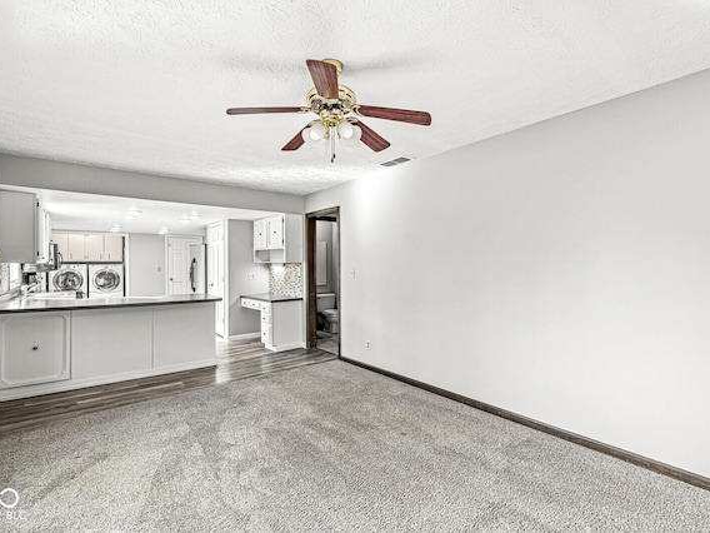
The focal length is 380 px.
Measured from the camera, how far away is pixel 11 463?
2588 millimetres

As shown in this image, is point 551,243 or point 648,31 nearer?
point 648,31

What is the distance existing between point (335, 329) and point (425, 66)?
5.51 metres

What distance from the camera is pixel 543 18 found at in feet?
6.08

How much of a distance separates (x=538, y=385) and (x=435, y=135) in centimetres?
234

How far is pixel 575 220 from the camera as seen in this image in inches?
116

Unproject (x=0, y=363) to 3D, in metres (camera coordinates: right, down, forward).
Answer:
(-3.60, 0.98, 3.84)

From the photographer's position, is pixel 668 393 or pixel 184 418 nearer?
pixel 668 393

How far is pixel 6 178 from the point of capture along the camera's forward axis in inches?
151

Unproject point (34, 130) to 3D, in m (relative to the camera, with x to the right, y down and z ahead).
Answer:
(-2.73, -1.15, 3.22)

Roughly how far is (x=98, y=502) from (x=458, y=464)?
2210 millimetres

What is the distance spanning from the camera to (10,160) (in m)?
3.85

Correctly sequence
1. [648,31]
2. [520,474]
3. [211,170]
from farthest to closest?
[211,170] → [520,474] → [648,31]

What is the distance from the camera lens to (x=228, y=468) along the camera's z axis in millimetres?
2537

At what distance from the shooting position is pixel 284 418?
3375 millimetres

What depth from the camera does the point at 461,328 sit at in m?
3.79

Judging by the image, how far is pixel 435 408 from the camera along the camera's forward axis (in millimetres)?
3599

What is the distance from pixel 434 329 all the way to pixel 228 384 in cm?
241

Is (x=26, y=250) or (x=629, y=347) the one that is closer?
(x=629, y=347)

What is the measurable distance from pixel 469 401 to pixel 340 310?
2.34m

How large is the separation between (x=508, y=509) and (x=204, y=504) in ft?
5.59

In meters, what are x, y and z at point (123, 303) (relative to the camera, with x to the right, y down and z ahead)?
(-2.73, 0.43, 4.45)

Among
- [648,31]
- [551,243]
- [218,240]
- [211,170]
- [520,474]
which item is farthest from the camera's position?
[218,240]
